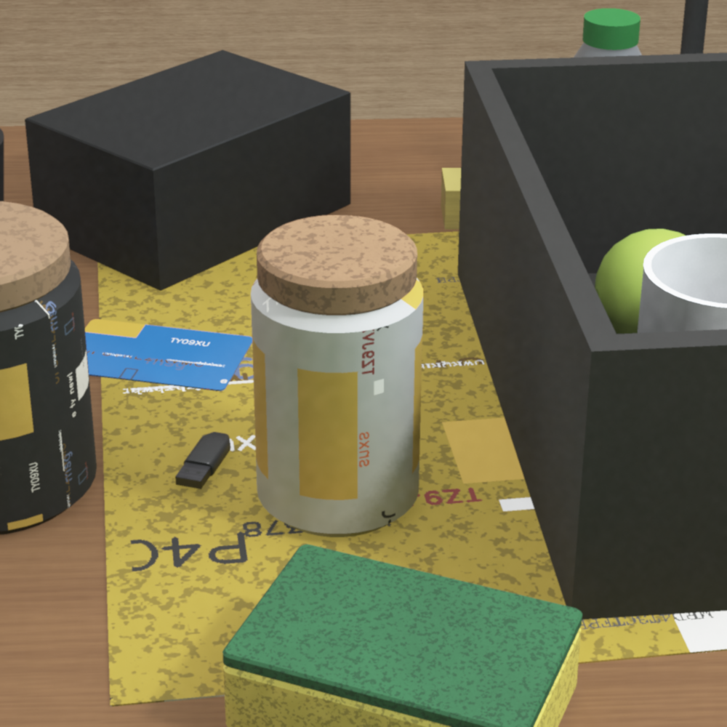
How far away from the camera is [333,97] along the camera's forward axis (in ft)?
3.20

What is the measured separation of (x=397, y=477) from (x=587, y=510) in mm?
95

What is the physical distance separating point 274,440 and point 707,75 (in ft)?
1.07

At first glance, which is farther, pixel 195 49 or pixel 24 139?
pixel 195 49

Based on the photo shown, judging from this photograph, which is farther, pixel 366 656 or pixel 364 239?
pixel 364 239

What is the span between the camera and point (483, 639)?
617 mm

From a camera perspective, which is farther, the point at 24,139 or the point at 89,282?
the point at 24,139

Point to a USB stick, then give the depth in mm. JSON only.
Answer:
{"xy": [203, 460], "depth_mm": 768}

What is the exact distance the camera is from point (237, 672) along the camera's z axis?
0.61m

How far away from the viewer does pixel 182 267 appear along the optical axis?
3.050 feet

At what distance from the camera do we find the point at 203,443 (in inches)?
30.71

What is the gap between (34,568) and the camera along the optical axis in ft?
2.34

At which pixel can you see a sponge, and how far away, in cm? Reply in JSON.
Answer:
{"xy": [397, 651], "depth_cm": 61.2}

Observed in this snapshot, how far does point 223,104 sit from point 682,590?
1.373 feet

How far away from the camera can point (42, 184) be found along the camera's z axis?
960mm

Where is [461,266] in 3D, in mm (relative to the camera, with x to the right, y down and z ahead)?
(52, -51, 928)

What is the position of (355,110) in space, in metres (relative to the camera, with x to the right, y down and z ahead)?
(-0.014, -0.468, 3.253)

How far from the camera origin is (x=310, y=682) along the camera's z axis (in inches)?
23.63

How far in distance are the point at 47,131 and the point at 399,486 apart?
0.33 metres
